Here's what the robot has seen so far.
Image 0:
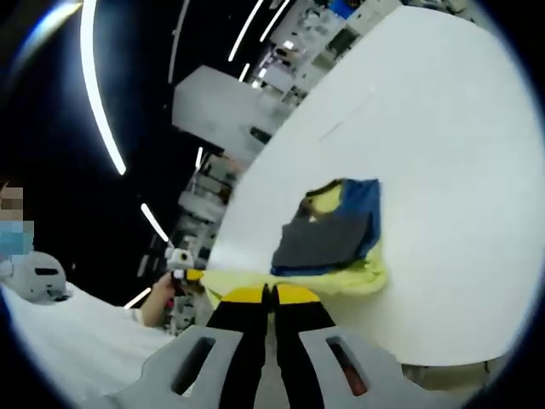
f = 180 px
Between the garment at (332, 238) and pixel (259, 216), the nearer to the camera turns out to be the garment at (332, 238).
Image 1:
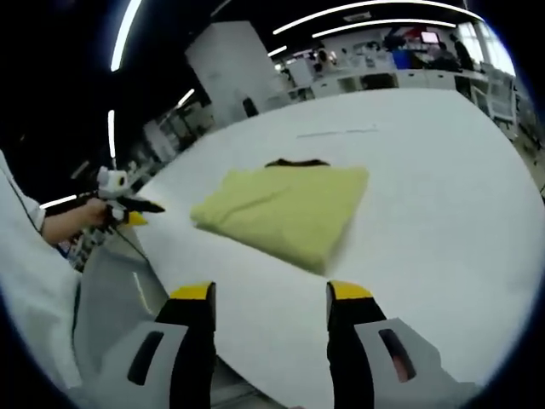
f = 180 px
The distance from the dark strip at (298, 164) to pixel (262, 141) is 0.37 m.
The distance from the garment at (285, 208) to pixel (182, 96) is 4.63 m.
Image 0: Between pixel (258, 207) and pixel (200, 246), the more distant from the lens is pixel (200, 246).
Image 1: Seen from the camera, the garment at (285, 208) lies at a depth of 0.29 m.
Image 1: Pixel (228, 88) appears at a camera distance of 2.67 m.
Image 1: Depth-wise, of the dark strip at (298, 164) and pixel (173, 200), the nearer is the dark strip at (298, 164).
